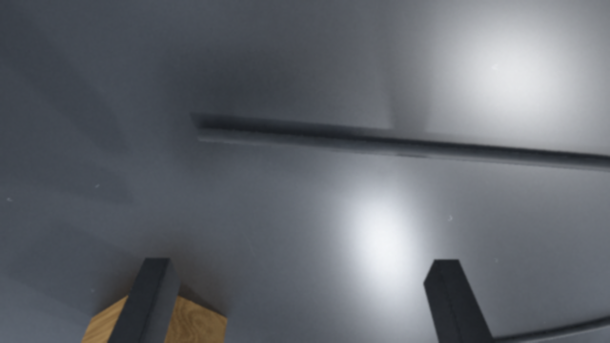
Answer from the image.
* **remaining stroke from the gripper tips to the surface at (57, 113):** 3 cm
* **the surface at (6, 295) depth:** 17 cm
* **the surface at (6, 295) side relative to gripper (left/right):** left
* **the surface at (395, 292) distance from fingertips:** 8 cm
